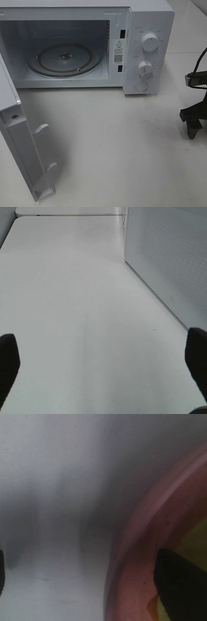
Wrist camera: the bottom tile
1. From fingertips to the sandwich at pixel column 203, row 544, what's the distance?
around 6.9 centimetres
